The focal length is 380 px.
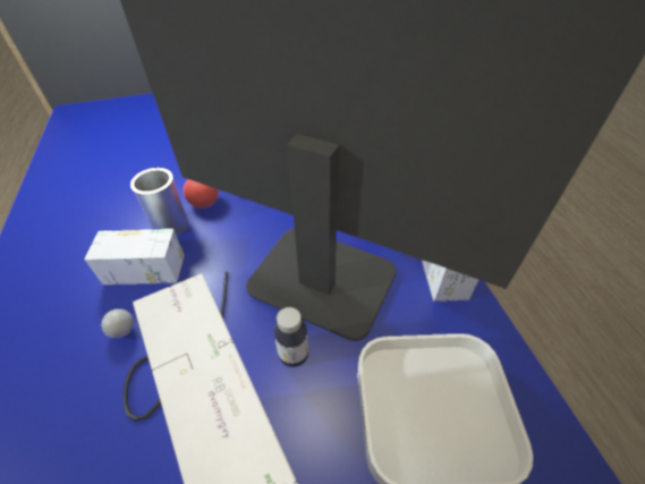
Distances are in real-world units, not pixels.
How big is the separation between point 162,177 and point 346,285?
1.274 feet

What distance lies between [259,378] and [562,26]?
51.0 centimetres

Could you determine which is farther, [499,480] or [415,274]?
[415,274]

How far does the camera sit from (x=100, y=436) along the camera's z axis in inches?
19.39

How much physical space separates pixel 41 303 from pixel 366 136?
0.598m

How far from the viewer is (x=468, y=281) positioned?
0.592m

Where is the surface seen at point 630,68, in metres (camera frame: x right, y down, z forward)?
(0.221, -0.124, 0.279)

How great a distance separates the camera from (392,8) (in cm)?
32.1

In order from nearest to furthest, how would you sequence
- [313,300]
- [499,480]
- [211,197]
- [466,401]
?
[499,480] → [466,401] → [313,300] → [211,197]

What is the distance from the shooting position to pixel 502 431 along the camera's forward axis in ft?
1.618

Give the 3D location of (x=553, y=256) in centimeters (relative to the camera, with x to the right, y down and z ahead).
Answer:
(101.1, 6.4, 170.3)

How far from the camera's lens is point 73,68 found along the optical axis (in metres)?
1.023

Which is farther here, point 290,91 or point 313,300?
point 313,300

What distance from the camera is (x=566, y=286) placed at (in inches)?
62.89

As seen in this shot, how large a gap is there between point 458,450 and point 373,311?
0.214 meters

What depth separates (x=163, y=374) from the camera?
25.7 centimetres

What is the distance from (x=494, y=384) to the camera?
531 mm

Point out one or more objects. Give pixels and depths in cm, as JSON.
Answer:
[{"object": "tray", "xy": [440, 417], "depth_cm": 50.4}, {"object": "bottle", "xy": [291, 338], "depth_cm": 49.9}, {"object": "monitor", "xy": [385, 110], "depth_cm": 38.7}, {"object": "box", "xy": [136, 256], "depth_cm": 60.7}]
